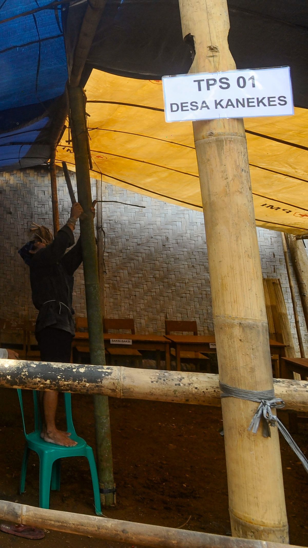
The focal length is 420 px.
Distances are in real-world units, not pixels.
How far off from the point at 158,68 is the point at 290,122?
3.31ft

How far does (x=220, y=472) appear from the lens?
311 cm

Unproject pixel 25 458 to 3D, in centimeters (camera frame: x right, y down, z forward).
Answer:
(-77, 110, 253)

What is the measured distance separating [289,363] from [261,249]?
2.56m

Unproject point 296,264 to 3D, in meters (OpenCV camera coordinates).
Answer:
(2.18, -0.15, 6.46)

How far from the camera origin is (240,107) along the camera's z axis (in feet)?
4.21

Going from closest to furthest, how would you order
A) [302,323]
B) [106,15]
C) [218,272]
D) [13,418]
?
[218,272]
[106,15]
[13,418]
[302,323]

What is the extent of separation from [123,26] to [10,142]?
1834 millimetres

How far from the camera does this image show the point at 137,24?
2.10 m

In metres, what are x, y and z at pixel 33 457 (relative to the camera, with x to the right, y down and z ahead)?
(-0.88, 1.34, 3.08)

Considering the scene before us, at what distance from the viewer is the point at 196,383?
1.29 metres

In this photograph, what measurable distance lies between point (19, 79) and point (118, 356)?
403cm

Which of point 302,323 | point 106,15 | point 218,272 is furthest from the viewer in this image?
point 302,323

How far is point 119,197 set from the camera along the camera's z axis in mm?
6613

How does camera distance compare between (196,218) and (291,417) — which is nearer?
(291,417)

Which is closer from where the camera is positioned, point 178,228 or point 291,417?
point 291,417

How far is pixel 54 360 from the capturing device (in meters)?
2.60

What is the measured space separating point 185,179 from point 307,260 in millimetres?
3090

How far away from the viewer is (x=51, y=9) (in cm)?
210

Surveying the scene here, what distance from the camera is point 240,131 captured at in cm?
131

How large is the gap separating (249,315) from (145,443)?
271 centimetres

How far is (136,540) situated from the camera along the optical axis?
1109 millimetres

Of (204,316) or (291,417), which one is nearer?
(291,417)
